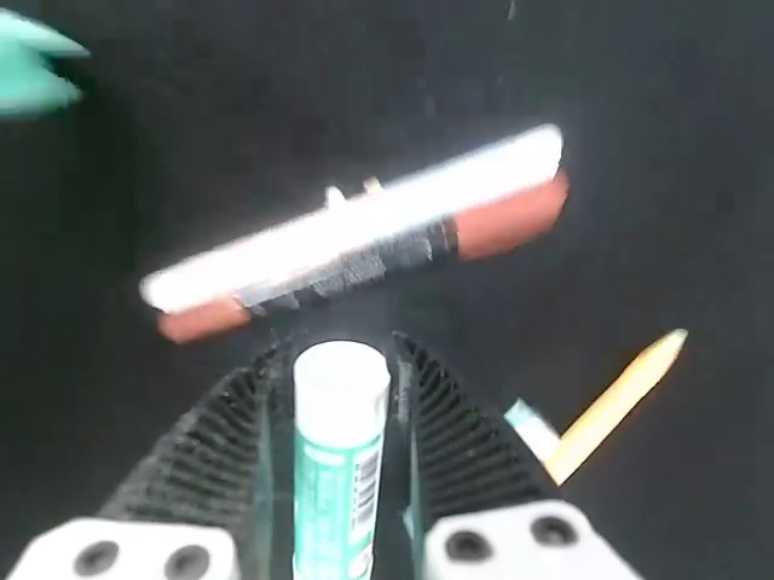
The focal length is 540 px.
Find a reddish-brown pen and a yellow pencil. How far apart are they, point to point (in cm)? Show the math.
Reddish-brown pen: pixel (487, 230), depth ≈ 18.6 cm
Yellow pencil: pixel (584, 435), depth ≈ 20.1 cm
Gap in the image plane ≈ 8.3 cm
Depth gap = 20.1 - 18.6 = 1.5 cm
Total distance = sqrt(gap in the image plane^2 + depth gap^2) = sqrt(8.3^2 + 1.5^2) = 8.4 cm
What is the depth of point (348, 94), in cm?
17.7
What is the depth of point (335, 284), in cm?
18.6
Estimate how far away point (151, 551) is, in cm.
7.2
